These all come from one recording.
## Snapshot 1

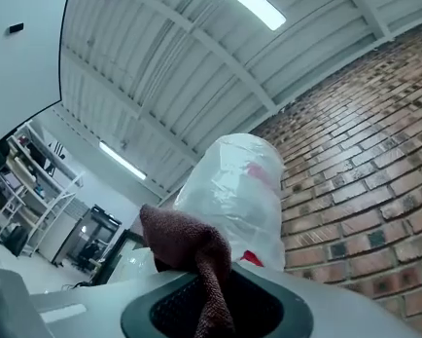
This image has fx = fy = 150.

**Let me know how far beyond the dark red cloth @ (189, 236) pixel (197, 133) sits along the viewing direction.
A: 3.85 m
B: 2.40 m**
B

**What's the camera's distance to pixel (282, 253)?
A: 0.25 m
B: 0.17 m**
A

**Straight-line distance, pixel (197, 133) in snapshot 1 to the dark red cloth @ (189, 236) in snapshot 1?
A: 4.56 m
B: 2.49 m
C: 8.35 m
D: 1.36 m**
B

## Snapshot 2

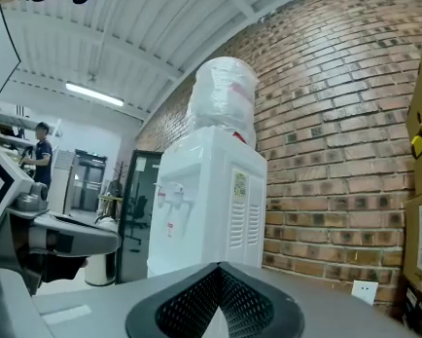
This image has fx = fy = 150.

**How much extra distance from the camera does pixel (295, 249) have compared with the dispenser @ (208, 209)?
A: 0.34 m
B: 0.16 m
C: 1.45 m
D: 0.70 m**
B

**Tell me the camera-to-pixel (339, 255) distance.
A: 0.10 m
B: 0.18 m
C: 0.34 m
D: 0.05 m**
C

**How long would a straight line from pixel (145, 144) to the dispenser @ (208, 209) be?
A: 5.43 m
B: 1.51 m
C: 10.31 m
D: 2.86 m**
D

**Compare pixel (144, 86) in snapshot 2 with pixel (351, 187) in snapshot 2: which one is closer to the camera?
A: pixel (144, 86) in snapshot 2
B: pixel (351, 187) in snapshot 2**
B

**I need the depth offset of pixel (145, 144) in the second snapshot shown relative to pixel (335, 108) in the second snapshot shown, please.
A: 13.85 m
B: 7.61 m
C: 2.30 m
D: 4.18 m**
C

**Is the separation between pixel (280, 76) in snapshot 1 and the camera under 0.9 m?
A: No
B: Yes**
A

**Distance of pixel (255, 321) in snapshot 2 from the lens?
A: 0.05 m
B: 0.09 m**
A

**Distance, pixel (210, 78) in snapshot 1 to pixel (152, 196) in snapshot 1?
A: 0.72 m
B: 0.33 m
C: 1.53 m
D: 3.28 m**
D

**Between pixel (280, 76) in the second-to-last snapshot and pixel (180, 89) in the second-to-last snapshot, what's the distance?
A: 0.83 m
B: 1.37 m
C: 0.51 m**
B

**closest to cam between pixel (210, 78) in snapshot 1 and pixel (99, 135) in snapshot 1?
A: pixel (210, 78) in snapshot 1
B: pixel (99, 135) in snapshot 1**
A

